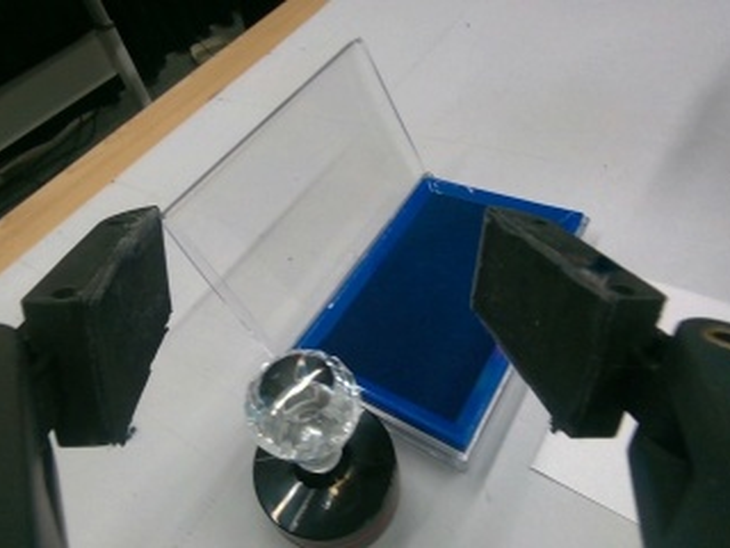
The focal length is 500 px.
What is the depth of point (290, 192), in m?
0.235
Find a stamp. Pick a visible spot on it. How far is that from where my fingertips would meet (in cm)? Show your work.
Where the fingertips would meet: at (318, 253), depth ≈ 10.8 cm
Stamp: at (315, 446), depth ≈ 14.0 cm
Forward = object depth − fingertip depth = 14.0 − 10.8 = 3.2 cm
Right of the fingertips ≈ 0.1 cm
Down from the fingertips ≈ 5.3 cm
Total distance = √(forward² + right² + down²) = √(3.2² + 0.1² + 5.3²) = 6.2 cm
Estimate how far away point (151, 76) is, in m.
2.021
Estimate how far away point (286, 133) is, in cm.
22.2
